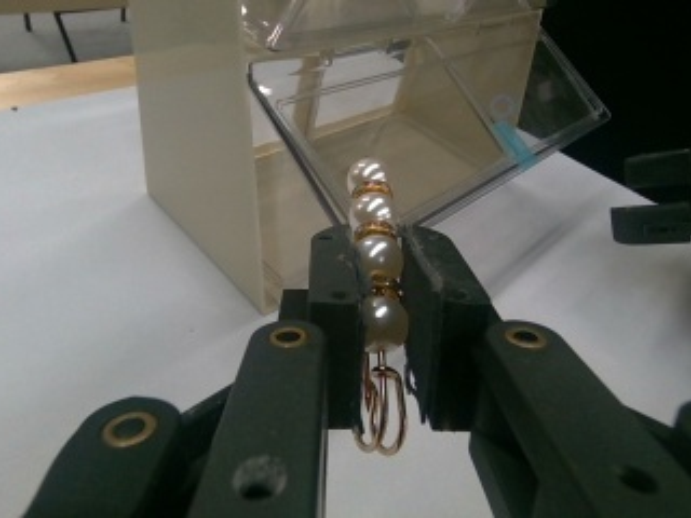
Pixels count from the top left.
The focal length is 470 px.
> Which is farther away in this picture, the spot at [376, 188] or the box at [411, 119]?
the box at [411, 119]
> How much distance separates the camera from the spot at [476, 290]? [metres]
0.081 metres
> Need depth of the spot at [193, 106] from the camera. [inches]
8.8 inches
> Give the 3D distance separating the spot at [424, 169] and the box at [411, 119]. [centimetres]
3.0 centimetres
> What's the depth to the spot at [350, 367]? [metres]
0.081 metres
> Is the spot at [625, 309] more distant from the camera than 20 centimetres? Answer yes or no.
yes
